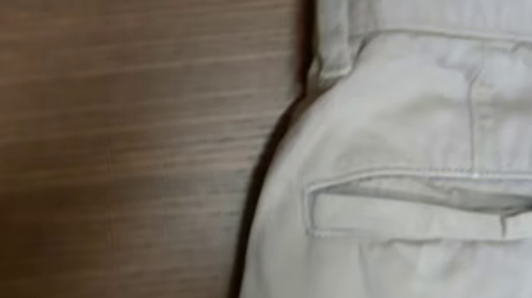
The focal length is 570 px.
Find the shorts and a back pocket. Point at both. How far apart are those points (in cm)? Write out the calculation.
Shorts: pixel (513, 249), depth ≈ 24.6 cm
Back pocket: pixel (413, 207), depth ≈ 24.0 cm
Offset in the image plane ≈ 4.9 cm
Depth offset = 24.6 − 24.0 = 0.6 cm
Total distance = √(offset in the image plane² + depth offset²) = √(4.9² + 0.6²) = 4.9 cm
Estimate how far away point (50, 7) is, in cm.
22.4
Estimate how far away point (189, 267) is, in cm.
23.5
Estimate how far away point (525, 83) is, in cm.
24.2
